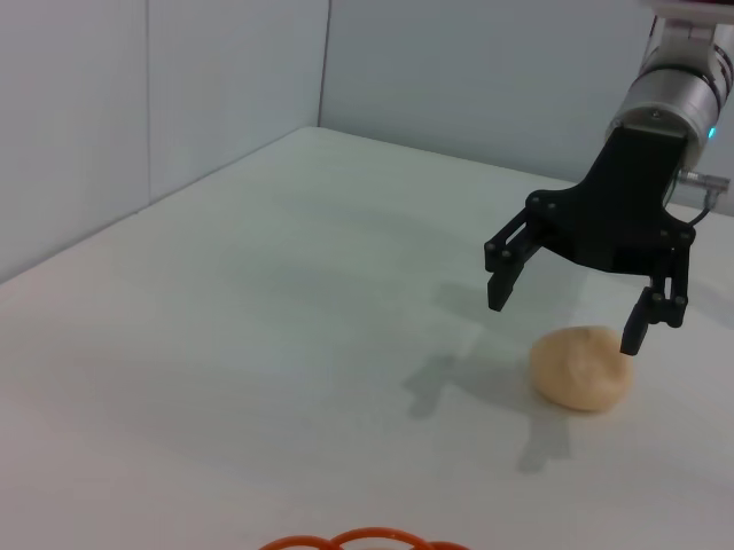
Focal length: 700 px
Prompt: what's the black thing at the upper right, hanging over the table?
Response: a robot arm's gripper

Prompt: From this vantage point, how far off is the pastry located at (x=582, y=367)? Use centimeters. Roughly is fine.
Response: 45 centimeters.

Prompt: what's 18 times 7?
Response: 18 times 7 is 126.

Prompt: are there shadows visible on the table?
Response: yes, there are

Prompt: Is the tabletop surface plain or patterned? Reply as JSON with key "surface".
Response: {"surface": "plain"}

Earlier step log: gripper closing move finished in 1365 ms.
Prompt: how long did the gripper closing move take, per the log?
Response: 1365 ms

